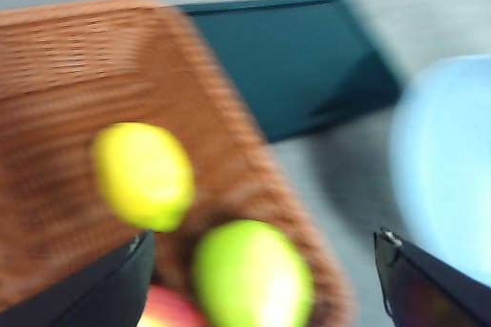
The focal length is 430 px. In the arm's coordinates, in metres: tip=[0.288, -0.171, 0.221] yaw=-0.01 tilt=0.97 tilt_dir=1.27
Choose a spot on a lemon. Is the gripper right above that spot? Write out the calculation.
Lemon: pixel (145, 175)
Spot straight below the gripper: (172, 325)
Offset right in the image ≈ -0.027 m
Offset up in the image ≈ 0.091 m
Image right, in the arm's axes = (cos(yaw), sin(yaw)) = (cos(-0.01), sin(-0.01)) = (1.000, -0.010)
Image up, in the arm's axes = (-sin(yaw), cos(yaw)) = (0.010, 1.000)
Move = offset right · image right + offset up · image up = -0.027 · (1.000, -0.010) + 0.091 · (0.010, 1.000) = (-0.026, 0.091) m
Target = tip + move = (0.288, -0.171) + (-0.026, 0.091) = (0.262, -0.080) m
Length of the move = √((-0.026)² + 0.091²) = 0.095 m
Lined up (within 0.02 m)? 0.095 ≥ 0.02, so no
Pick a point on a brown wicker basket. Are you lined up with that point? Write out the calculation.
Brown wicker basket: pixel (30, 98)
Spot straight below the gripper: (172, 325)
Offset right in the image ≈ -0.114 m
Offset up in the image ≈ 0.163 m
Image right, in the arm's axes = (cos(yaw), sin(yaw)) = (cos(-0.01), sin(-0.01)) = (1.000, -0.010)
Image up, in the arm's axes = (-sin(yaw), cos(yaw)) = (0.010, 1.000)
Move = offset right · image right + offset up · image up = -0.114 · (1.000, -0.010) + 0.163 · (0.010, 1.000) = (-0.112, 0.164) m
Target = tip + move = (0.288, -0.171) + (-0.112, 0.164) = (0.176, -0.007) m
Length of the move = √((-0.112)² + 0.164²) = 0.199 m
Lined up (within 0.02 m)? 0.199 ≥ 0.02, so no
